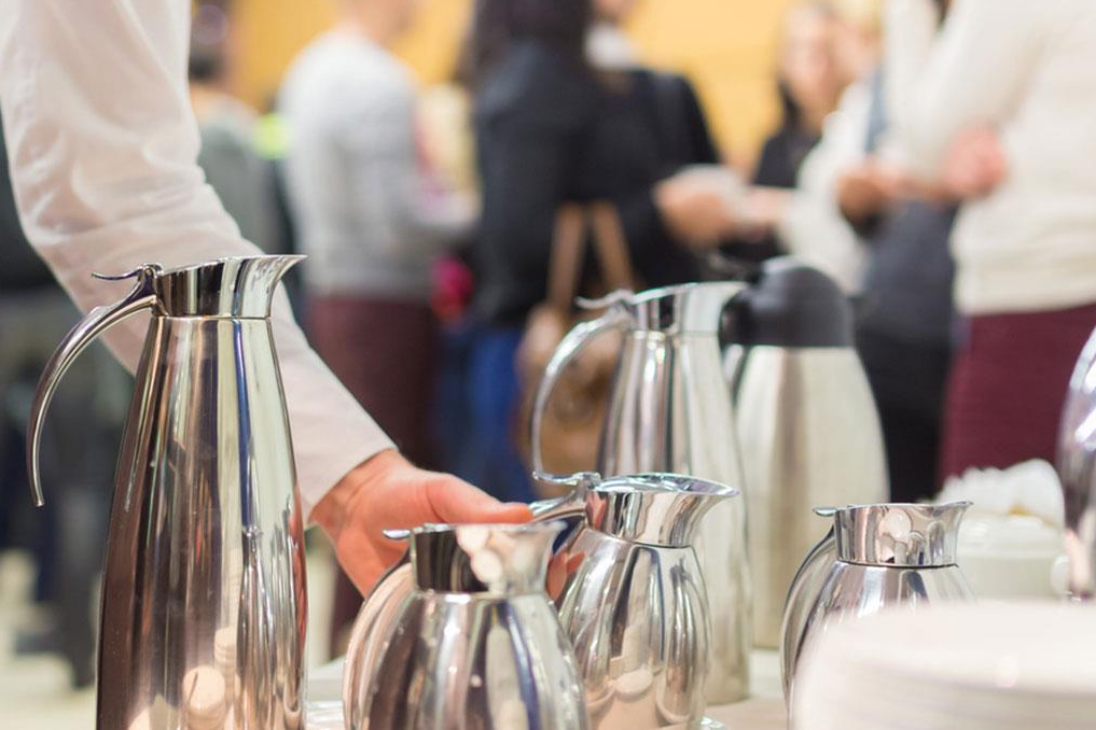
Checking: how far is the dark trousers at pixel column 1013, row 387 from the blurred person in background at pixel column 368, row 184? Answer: around 1.35 meters
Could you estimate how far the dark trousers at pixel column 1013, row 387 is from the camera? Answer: around 2.86 meters
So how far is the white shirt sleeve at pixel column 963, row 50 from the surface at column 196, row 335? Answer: around 1.58 meters
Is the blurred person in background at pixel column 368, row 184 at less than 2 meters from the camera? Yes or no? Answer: no
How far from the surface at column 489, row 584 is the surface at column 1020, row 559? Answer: around 0.53 meters
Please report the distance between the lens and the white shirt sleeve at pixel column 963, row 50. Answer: around 2.85 meters
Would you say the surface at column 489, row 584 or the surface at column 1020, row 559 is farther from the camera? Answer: the surface at column 1020, row 559
